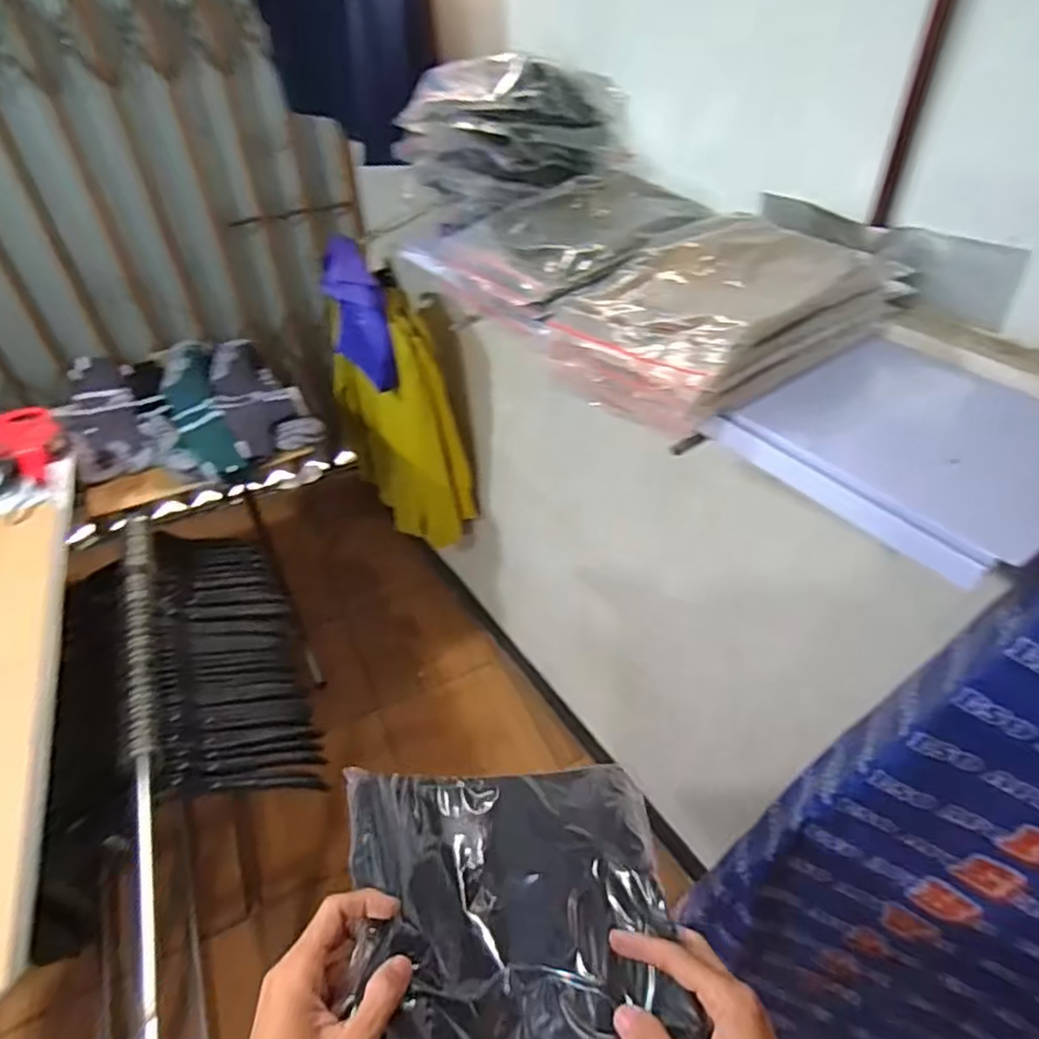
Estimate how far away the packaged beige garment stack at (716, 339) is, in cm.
85.8
